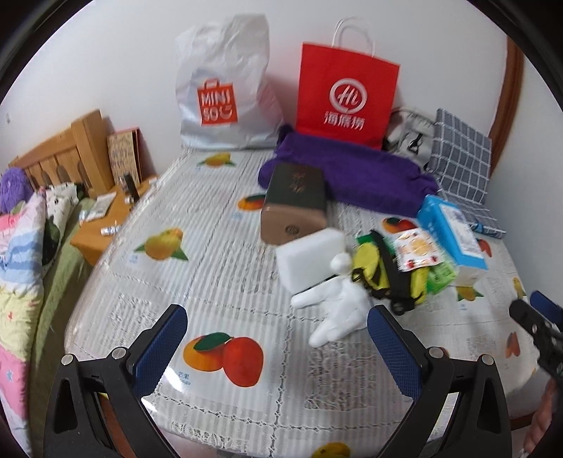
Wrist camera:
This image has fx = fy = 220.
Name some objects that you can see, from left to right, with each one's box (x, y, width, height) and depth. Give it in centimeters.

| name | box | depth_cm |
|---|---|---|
| white plastic bag | [176, 15, 107, 135] | 35.0 |
| purple cloth | [258, 132, 180, 85] | 42.7 |
| brown box | [260, 163, 67, 82] | 25.3 |
| white foam block | [276, 228, 70, 66] | 22.7 |
| white glove | [291, 253, 80, 95] | 21.8 |
| red paper bag | [296, 40, 103, 108] | 38.5 |
| small snack packet | [394, 228, 49, 44] | 24.0 |
| blue white box | [417, 195, 71, 92] | 27.8 |
| green plastic packet | [427, 250, 30, 45] | 23.3 |

